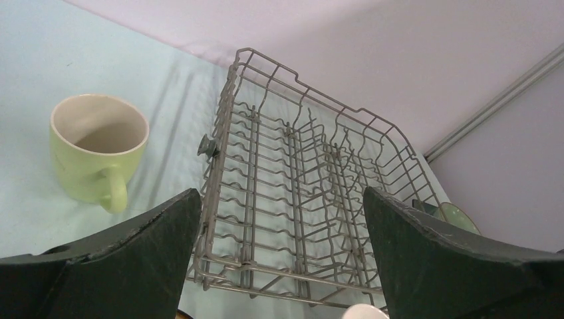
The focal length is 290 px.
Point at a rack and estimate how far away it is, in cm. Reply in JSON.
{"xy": [298, 149], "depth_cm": 58.3}
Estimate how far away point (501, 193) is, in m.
0.79
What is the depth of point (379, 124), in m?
0.85
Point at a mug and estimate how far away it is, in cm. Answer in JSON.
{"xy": [98, 135], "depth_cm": 31.1}
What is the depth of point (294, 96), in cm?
72.3
